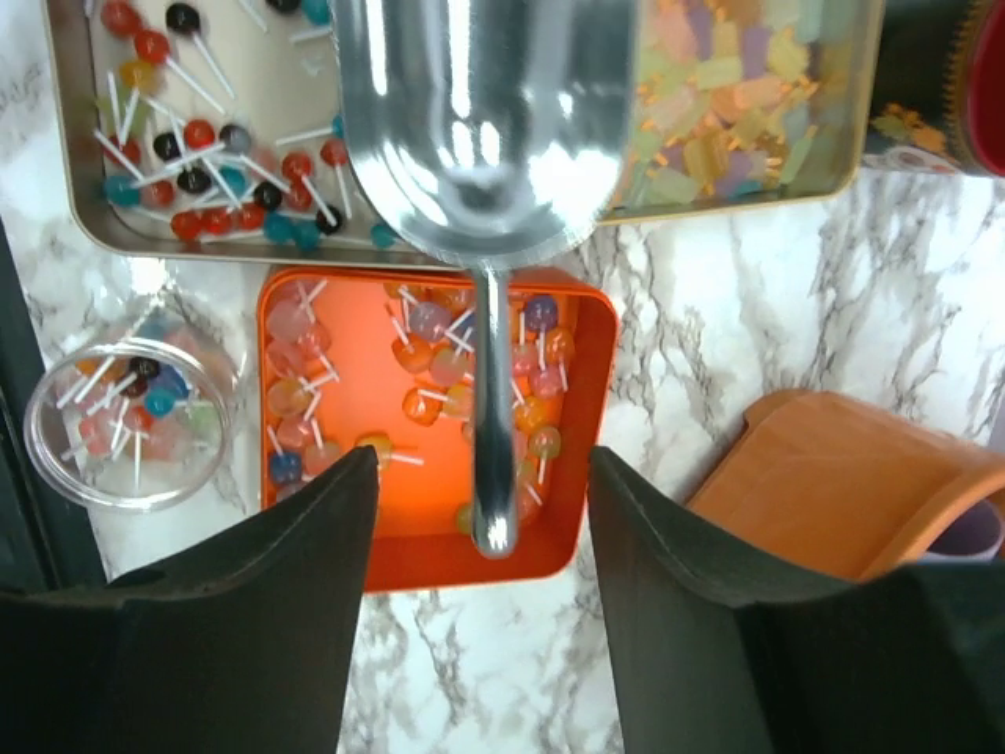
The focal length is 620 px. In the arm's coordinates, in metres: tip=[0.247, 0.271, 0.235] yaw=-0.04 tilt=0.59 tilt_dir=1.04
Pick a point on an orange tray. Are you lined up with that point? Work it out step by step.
Orange tray: pixel (420, 553)
Going straight down, the gripper lands at: (378, 286)
Offset right in the picture ≈ 0.011 m
Offset up in the picture ≈ -0.169 m
Picture right, in the arm's axes = (cos(yaw), sin(yaw)) = (cos(-0.04), sin(-0.04)) = (0.999, -0.040)
Picture up, in the arm's axes = (-sin(yaw), cos(yaw)) = (0.040, 0.999)
Move = offset right × picture right + offset up × picture up = 0.011 × (0.999, -0.040) + (-0.169) × (0.040, 0.999) = (0.004, -0.169) m
Target = tip + move = (0.247, 0.271) + (0.004, -0.169) = (0.251, 0.102) m
Distance to move = √(0.004² + (-0.169)²) = 0.169 m
Lined up (within 0.02 m)? 0.169 ≥ 0.02, so no
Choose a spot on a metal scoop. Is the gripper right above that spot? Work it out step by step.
Metal scoop: pixel (487, 109)
Going straight down, the gripper lands at: (378, 286)
Offset right in the picture ≈ 0.007 m
Offset up in the picture ≈ 0.079 m
Picture right, in the arm's axes = (cos(yaw), sin(yaw)) = (cos(-0.04), sin(-0.04)) = (0.999, -0.040)
Picture up, in the arm's axes = (-sin(yaw), cos(yaw)) = (0.040, 0.999)
Move = offset right × picture right + offset up × picture up = 0.007 × (0.999, -0.040) + 0.079 × (0.040, 0.999) = (0.010, 0.079) m
Target = tip + move = (0.247, 0.271) + (0.010, 0.079) = (0.257, 0.350) m
Distance to move = √(0.010² + 0.079²) = 0.080 m
Lined up (within 0.02 m)? 0.080 ≥ 0.02, so no
